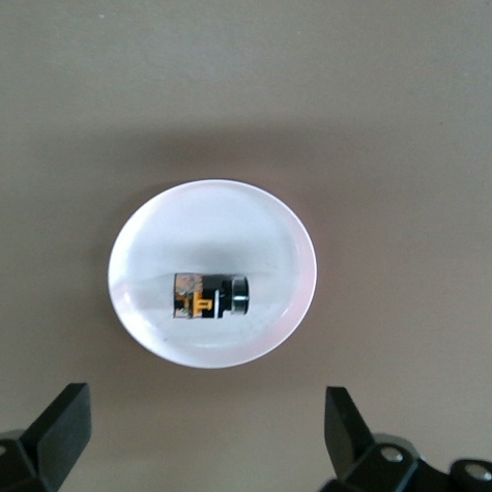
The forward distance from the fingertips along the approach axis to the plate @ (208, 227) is 20.1 cm.
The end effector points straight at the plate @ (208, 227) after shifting 1.3 cm left and 5.7 cm up.
